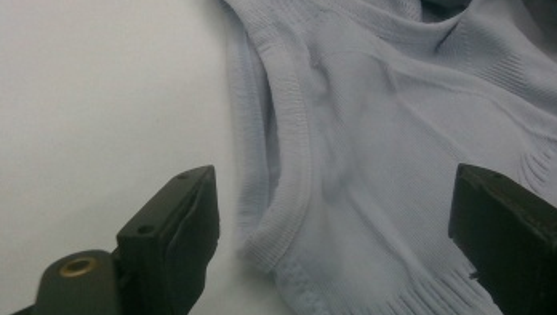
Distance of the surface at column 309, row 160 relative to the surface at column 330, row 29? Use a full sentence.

Taking depth into account, the surface at column 330, row 29 and the surface at column 309, row 160 are 91 millimetres apart.

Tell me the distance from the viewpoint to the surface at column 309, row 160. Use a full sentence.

The depth of the surface at column 309, row 160 is 141 millimetres.

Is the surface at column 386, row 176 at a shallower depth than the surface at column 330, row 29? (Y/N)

Y

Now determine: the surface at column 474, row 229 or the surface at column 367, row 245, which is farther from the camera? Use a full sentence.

In this photo, of the surface at column 474, row 229 and the surface at column 367, row 245, the more distant one is the surface at column 367, row 245.

